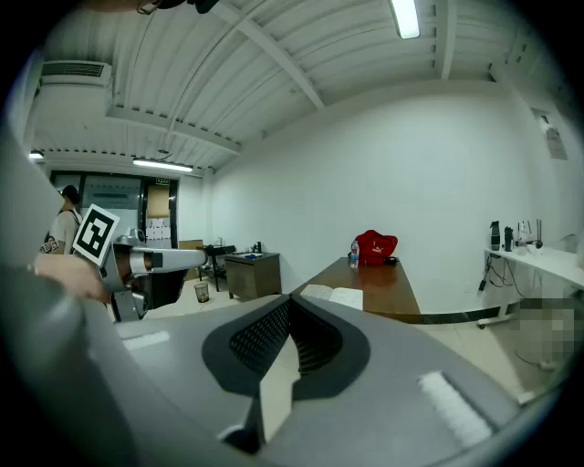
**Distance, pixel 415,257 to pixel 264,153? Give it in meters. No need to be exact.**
2.4 meters

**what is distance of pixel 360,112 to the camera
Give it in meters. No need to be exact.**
1.2 meters

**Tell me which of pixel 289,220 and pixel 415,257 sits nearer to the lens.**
pixel 415,257

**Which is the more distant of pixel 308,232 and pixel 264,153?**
pixel 264,153

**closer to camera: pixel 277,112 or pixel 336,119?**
pixel 336,119

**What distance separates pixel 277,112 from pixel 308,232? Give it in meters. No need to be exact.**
1.8 meters

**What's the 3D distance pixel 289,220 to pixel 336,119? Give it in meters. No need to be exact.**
1.4 meters

